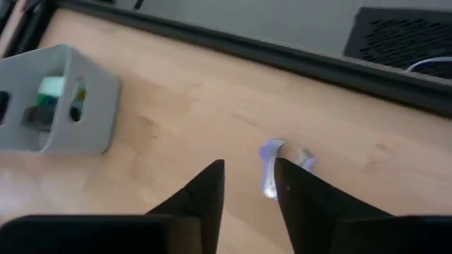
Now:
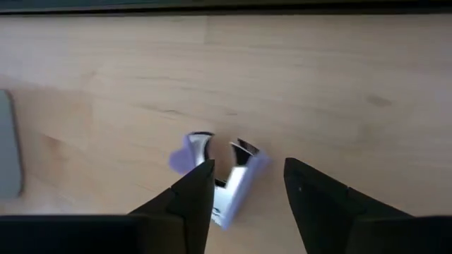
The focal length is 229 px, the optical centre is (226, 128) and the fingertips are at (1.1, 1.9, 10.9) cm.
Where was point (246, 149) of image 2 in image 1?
[305, 154]
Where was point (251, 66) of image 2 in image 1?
[312, 110]
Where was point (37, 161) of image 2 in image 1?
[127, 133]
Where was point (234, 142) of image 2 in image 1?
[299, 149]
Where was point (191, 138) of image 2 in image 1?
[273, 141]
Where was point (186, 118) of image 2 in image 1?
[264, 130]
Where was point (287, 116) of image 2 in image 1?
[330, 141]
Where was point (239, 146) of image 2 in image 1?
[302, 152]
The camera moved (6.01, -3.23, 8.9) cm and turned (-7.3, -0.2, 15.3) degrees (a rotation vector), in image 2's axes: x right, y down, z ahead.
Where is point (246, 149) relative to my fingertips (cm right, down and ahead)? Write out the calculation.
In image 1: (305, 154)
Lens distortion: small
Without the rotation = (305, 154) rotated by (7.3, 0.2, -15.3) degrees = (306, 103)
Disparity in x = 306 - 246 = 60 px
Pixels from centre = 306 - 226 = 80 px
Depth = (focal length × move right - pixels from centre × move ahead) / disparity = (229 × 6.01 - 80 × 8.9) / 60 = (1376.29 - 712) / 60 = 664.29 / 60 = 11.1 cm
Right of the camera = (x - centre x) × depth / focal length = (246 - 226) × 11.1 / 229 = 1.0 cm
Down from the camera = (y - centre y) × depth / focal length = (149 - 128) × 11.1 / 229 = 1.0 cm
From the fingertips = (right, down, depth) - fingertips = (1.0, 1.0, 11.1) - (1.1, 1.9, 10.9) = (-0.1, -0.9, 0.2) cm
Between the fingers? yes
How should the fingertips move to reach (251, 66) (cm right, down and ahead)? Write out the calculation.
In image 1: (312, 110)
Lens distortion: small
Without the rotation = (312, 110) rotated by (7.3, 0.2, -15.3) degrees = (303, 58)
Disparity in x = 303 - 251 = 52 px
Pixels from centre = 303 - 226 = 77 px
Depth = (focal length × move right - pixels from centre × move ahead) / disparity = (229 × 6.01 - 77 × 8.9) / 52 = (1376.29 - 685.3) / 52 = 690.99 / 52 = 13.3 cm
Right of the camera = (x - centre x) × depth / focal length = (251 - 226) × 13.3 / 229 = 1.5 cm
Down from the camera = (y - centre y) × depth / focal length = (66 - 128) × 13.3 / 229 = -3.6 cm
From the fingertips = (right, down, depth) - fingertips = (1.5, -3.6, 13.3) - (1.1, 1.9, 10.9) = (0.4, -5.5, 2.4) cm
Between the fingers? no
